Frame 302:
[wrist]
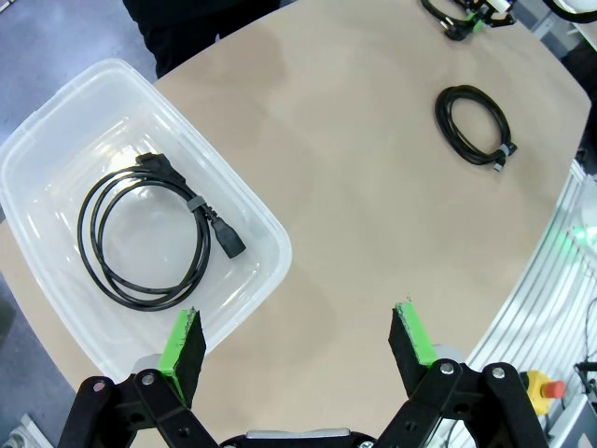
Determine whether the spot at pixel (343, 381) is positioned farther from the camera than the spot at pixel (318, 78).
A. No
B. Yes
A. No
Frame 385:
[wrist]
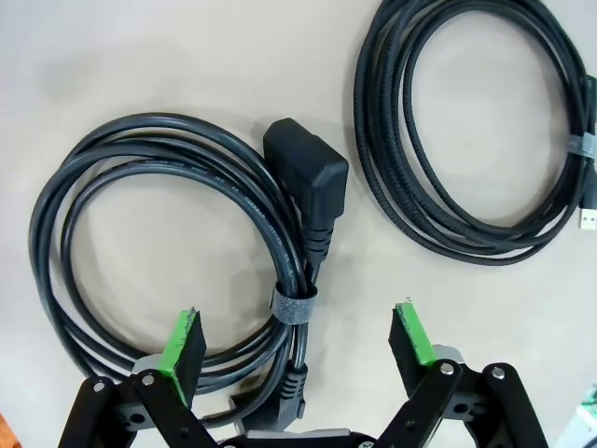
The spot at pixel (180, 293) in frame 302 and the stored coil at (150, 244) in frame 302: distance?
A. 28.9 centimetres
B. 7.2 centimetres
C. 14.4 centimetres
B. 7.2 centimetres
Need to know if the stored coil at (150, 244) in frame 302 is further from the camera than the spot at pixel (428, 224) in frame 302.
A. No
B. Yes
A. No
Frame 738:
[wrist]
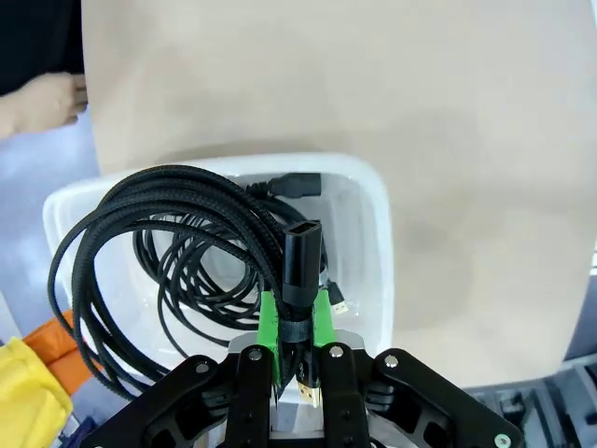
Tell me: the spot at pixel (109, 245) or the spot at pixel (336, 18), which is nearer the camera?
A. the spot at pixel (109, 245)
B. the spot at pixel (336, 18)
B. the spot at pixel (336, 18)
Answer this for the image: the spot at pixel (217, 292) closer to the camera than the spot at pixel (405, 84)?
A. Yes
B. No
B. No
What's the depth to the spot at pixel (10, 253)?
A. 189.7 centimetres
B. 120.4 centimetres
A. 189.7 centimetres
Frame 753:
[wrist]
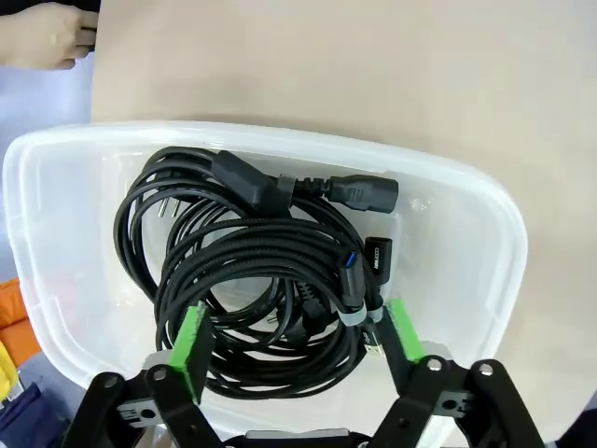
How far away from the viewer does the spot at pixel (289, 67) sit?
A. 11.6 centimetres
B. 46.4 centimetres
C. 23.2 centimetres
C. 23.2 centimetres
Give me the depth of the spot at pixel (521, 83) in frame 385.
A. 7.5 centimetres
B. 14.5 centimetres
B. 14.5 centimetres
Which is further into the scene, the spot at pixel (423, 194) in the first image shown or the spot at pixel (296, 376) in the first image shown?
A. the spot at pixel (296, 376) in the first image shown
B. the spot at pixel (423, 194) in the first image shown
B. the spot at pixel (423, 194) in the first image shown
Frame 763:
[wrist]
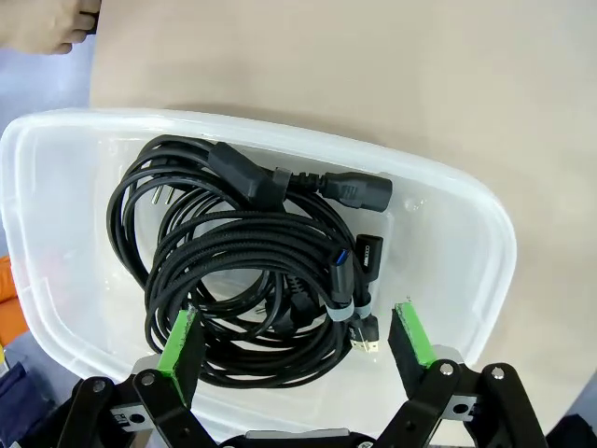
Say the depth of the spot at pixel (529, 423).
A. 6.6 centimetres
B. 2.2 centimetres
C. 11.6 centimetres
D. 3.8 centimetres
A. 6.6 centimetres
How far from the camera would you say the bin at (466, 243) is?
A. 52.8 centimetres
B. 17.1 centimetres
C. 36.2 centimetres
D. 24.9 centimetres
D. 24.9 centimetres
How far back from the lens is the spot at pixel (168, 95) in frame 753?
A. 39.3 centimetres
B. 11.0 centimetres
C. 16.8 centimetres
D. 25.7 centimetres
D. 25.7 centimetres
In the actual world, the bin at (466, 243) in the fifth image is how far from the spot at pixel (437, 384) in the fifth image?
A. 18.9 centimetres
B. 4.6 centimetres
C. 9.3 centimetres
A. 18.9 centimetres
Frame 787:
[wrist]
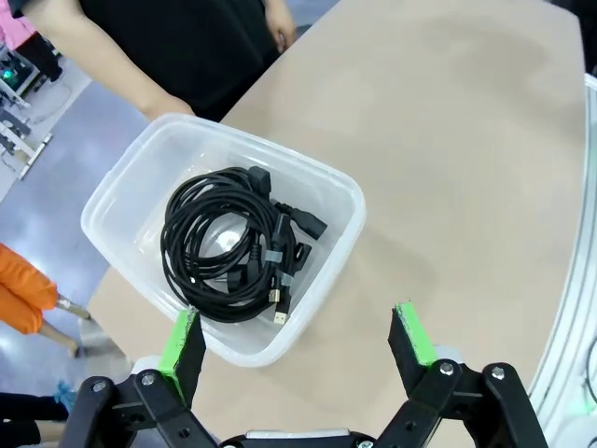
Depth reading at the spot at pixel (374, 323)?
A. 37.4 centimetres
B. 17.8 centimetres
A. 37.4 centimetres
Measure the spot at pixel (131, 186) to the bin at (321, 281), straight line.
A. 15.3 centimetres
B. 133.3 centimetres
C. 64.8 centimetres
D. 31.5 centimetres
D. 31.5 centimetres
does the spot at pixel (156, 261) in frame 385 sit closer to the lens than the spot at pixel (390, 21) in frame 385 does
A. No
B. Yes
A. No
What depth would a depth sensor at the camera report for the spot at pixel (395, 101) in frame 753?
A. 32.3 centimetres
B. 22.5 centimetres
B. 22.5 centimetres
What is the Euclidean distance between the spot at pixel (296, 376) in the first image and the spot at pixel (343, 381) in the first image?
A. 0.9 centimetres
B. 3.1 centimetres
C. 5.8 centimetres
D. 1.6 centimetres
C. 5.8 centimetres
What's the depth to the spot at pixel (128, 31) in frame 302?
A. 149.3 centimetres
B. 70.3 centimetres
A. 149.3 centimetres
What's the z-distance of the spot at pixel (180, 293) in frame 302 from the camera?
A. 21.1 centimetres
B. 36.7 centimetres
B. 36.7 centimetres
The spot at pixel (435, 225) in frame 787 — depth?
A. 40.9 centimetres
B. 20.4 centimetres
A. 40.9 centimetres
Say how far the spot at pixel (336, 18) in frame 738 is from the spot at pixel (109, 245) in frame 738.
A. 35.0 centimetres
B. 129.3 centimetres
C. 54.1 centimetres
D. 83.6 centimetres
A. 35.0 centimetres
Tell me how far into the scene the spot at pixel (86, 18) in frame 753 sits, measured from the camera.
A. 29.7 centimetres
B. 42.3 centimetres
A. 29.7 centimetres
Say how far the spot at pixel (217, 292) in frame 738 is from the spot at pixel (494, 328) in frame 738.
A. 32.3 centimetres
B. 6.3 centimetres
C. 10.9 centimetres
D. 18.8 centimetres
A. 32.3 centimetres
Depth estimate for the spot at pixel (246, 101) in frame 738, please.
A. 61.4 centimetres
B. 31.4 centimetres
B. 31.4 centimetres
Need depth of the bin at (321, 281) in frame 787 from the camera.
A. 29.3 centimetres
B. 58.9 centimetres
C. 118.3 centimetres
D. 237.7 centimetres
A. 29.3 centimetres
